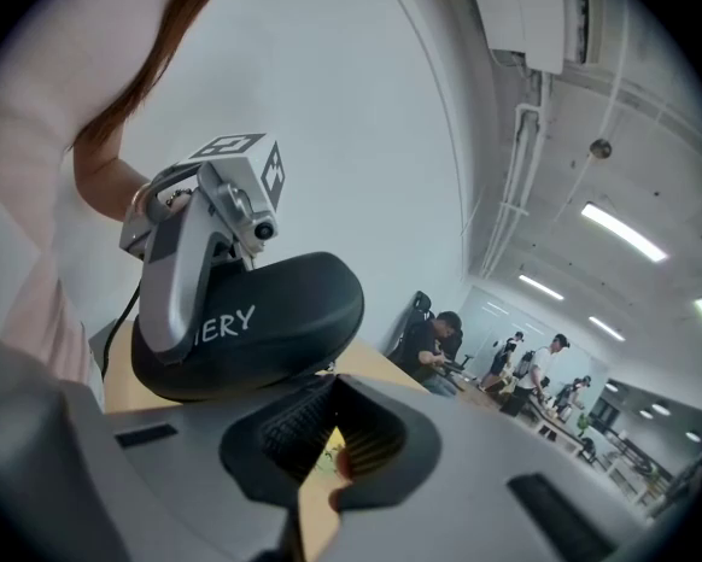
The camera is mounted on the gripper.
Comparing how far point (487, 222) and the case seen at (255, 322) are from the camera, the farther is point (487, 222).
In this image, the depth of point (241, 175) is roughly eleven centimetres.
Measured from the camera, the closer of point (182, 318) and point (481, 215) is point (182, 318).
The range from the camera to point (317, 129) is forty-one centimetres.
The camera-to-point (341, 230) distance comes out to sixty-five centimetres.
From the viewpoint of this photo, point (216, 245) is eleven centimetres away.
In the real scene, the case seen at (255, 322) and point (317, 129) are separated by fifty-five centimetres, point to point.
